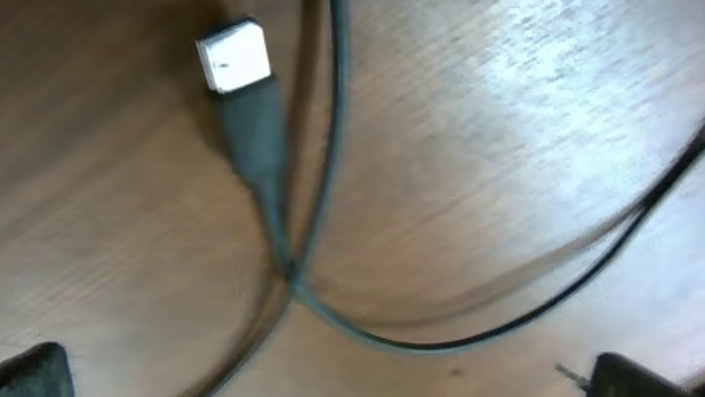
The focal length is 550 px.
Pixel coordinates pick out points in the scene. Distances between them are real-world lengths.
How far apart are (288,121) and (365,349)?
104 mm

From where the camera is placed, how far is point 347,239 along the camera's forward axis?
0.548 feet

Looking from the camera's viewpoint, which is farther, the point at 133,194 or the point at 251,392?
the point at 251,392

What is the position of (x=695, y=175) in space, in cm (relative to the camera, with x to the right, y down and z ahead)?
(12.2, -0.8, 19.8)

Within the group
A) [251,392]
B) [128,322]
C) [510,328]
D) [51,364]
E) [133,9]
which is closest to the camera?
[51,364]

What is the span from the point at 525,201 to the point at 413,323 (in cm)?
6.1

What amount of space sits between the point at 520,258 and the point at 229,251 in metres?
0.104

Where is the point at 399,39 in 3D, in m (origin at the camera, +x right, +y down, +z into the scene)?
(0.011, -0.038, 0.130)

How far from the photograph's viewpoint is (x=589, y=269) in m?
0.215

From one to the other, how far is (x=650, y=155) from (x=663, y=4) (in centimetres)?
5.6

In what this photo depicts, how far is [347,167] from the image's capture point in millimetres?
150

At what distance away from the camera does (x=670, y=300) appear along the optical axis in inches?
9.79

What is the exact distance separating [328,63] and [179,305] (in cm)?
8.6

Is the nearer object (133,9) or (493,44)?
(133,9)

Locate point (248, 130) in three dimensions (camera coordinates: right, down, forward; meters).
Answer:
(-0.025, -0.016, 0.129)

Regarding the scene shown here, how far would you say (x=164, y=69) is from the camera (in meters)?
0.118

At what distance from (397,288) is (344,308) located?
0.020 metres

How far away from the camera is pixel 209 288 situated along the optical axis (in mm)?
163

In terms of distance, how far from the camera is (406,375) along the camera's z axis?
0.735ft

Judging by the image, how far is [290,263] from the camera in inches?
6.53

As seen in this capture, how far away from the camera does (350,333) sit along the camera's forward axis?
0.640 feet

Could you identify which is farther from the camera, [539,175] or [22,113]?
[539,175]

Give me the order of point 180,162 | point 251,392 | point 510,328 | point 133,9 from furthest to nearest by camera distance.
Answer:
point 510,328
point 251,392
point 180,162
point 133,9
